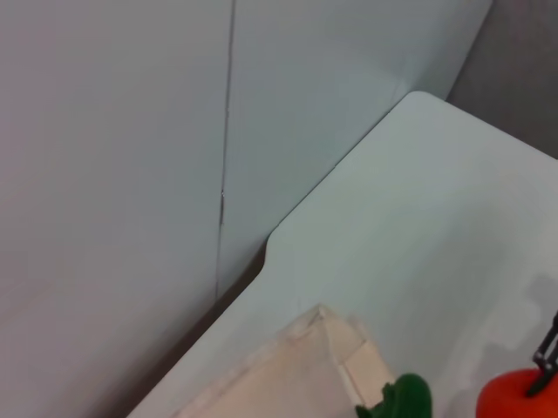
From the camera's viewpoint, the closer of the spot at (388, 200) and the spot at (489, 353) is the spot at (489, 353).
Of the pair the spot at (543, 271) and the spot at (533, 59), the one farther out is the spot at (533, 59).
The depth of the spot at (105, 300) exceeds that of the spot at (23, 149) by 14 centimeters.
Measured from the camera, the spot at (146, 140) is 33 centimeters away.
